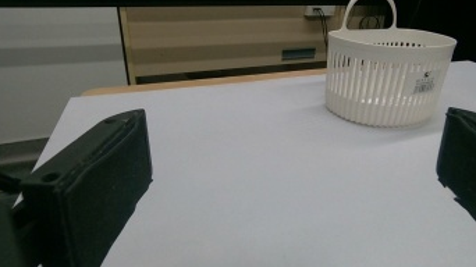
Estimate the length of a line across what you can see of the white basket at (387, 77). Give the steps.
Physical size ≈ 14.4 cm
Opposite edges: (329, 43), (444, 80)
Apparent size = √((444 - 329)² + (80 - 43)²) = 121 px
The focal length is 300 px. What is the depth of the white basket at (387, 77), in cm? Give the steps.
Depth = focal length · physical size / apparent size = 300 · 14.4 / 121 = 35.7 cm
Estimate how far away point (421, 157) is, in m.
0.307
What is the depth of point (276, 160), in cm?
29.6
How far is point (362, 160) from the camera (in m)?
0.300
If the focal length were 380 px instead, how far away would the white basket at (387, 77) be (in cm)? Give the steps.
Depth = focal length · physical size / apparent size = 380 · 14.4 / 121 = 45.2 cm
